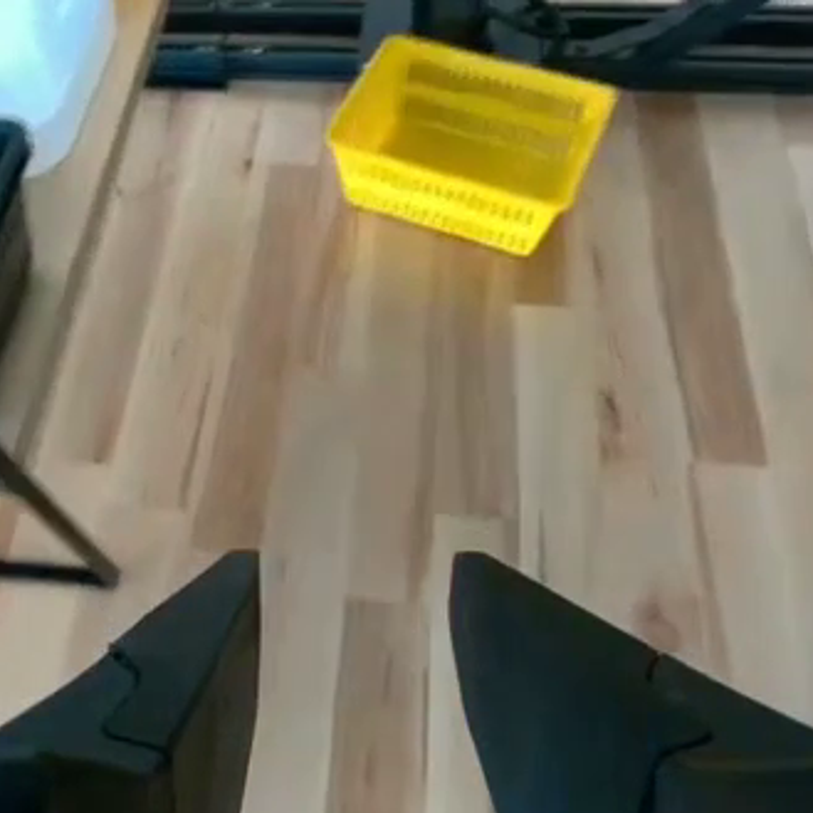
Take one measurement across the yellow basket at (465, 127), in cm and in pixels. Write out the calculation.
True size ≈ 11.9 cm
Edge pixels: (438, 228), (489, 57)
Size in the image = √((489 - 438)² + (228 - 57)²) = 178 px
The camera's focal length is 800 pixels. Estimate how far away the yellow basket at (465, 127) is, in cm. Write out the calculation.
Depth = focal length · true size / size in the image = 800 · 11.9 / 178 = 53.5 cm
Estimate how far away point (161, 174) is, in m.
0.555
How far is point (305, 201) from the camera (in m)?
0.536
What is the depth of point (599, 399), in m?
0.450
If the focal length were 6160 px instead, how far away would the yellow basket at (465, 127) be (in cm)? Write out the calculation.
Depth = focal length · true size / size in the image = 6160 · 11.9 / 178 = 411.8 cm
